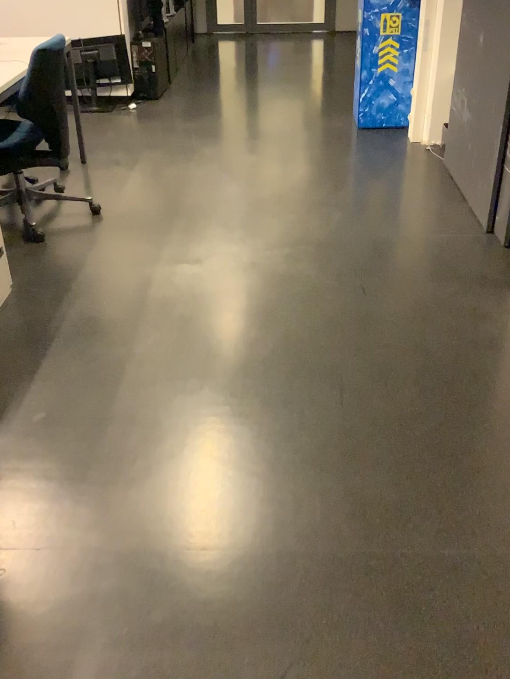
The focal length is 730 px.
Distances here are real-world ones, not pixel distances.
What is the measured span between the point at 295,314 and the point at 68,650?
5.08 feet

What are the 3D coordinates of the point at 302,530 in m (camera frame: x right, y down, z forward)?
(0.12, 0.49, 1.92)

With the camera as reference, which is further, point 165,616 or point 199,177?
point 199,177

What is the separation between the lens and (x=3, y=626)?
66.7 inches

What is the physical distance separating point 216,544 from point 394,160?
10.2ft

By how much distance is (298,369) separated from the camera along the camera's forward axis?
100 inches

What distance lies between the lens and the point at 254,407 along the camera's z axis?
2.37 meters

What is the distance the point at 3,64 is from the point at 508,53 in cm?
239

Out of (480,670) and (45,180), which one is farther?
(45,180)

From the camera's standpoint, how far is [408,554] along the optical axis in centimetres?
185

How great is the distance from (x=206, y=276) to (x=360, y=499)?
142 cm

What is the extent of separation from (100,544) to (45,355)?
0.95 meters

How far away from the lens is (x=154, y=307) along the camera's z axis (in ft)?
9.59

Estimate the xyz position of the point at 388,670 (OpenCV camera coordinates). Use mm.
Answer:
(282, 701, 1590)

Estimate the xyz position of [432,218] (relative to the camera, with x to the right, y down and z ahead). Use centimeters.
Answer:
(90, -61, 365)

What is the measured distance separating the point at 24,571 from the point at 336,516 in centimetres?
80

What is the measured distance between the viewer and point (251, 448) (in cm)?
220

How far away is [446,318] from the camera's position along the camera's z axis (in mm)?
2813

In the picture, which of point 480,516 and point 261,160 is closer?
point 480,516

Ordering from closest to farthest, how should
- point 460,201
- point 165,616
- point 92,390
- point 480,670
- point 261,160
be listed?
point 480,670 < point 165,616 < point 92,390 < point 460,201 < point 261,160

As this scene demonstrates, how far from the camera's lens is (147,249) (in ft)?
11.1

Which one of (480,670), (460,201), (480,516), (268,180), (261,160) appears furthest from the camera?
(261,160)

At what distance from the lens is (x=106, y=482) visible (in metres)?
2.08
